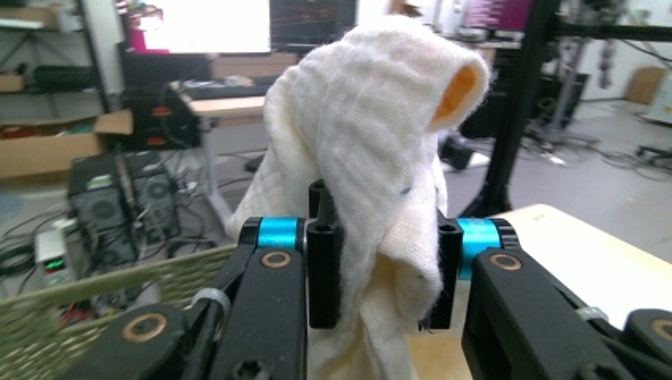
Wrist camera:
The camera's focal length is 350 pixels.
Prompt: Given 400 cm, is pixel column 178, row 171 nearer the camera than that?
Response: Yes.

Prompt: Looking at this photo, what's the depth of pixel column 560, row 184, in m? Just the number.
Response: 2.465

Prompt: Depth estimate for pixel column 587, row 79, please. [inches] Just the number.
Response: 157.1

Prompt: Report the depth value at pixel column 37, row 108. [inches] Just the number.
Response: 91.9

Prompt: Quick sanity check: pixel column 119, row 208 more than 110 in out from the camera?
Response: No.

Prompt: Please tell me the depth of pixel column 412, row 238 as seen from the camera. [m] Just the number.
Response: 0.079

